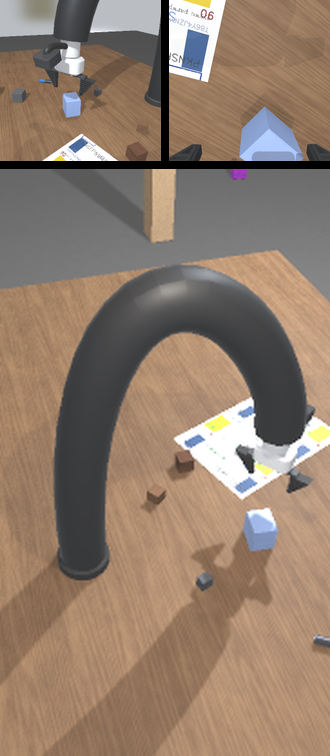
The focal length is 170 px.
At what distance from the camera does the block near (268, 140) appear?
Answer: Approx. 0.159 meters
Next: the spot at (263, 15) or the spot at (305, 112), which is closer to the camera?
Answer: The spot at (263, 15)
Estimate depth: the spot at (208, 107).
Answer: Approx. 0.210 meters
How far is the spot at (294, 26) from where the picture was taken?
Answer: Approx. 0.185 meters
Please report the distance between the lens and the spot at (187, 62).
Answer: Approx. 0.196 meters
